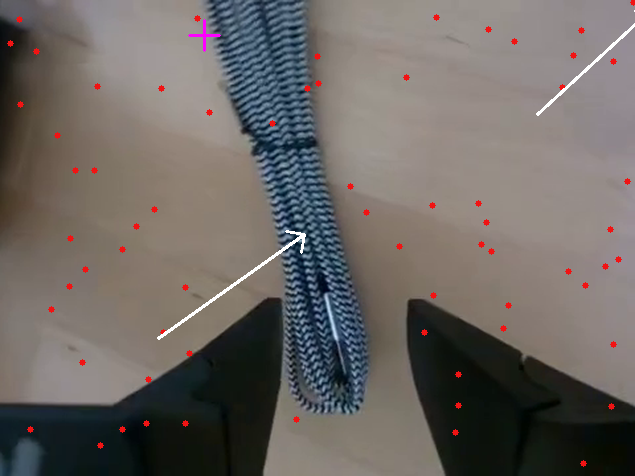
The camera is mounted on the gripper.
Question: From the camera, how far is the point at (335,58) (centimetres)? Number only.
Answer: 14.5

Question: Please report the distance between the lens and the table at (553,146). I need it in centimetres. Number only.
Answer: 13.6

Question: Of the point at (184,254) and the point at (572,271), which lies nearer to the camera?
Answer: point at (572,271)

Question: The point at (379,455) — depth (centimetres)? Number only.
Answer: 15.6

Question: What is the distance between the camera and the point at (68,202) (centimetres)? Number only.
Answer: 16.9

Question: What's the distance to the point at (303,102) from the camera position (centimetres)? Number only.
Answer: 14.1

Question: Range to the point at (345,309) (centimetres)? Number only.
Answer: 14.2

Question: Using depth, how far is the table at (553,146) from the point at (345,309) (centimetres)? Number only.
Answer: 8.3

